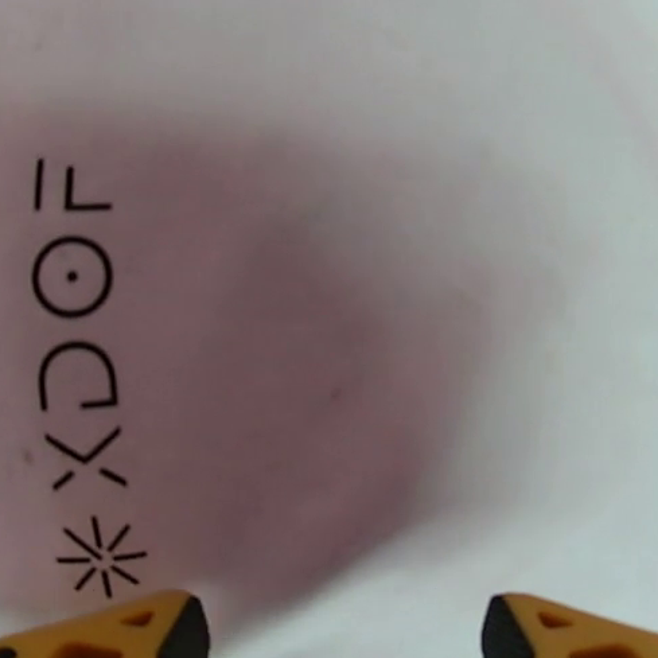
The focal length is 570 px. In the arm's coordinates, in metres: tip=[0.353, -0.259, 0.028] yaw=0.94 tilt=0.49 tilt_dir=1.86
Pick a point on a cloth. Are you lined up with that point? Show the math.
Cloth: at (350, 281)
Where the gripper would land: (321, 575)
Gap right in the image ≈ 0.005 m
Gap up in the image ≈ 0.057 m
Image right, in the arm's axes = (cos(yaw), sin(yaw)) = (cos(0.94), sin(0.94)) = (0.590, 0.808)
Image up, in the arm's axes = (-sin(yaw), cos(yaw)) = (-0.808, 0.590)
Move = gap right × image right + gap up × image up = 0.005 × (0.590, 0.808) + 0.057 × (-0.808, 0.590) = (-0.043, 0.038) m
Target = tip + move = (0.353, -0.259) + (-0.043, 0.038) = (0.310, -0.221) m
Distance to move = √((-0.043)² + 0.038²) = 0.057 m
Lined up (within 0.02 m)? 0.057 ≥ 0.02, so no
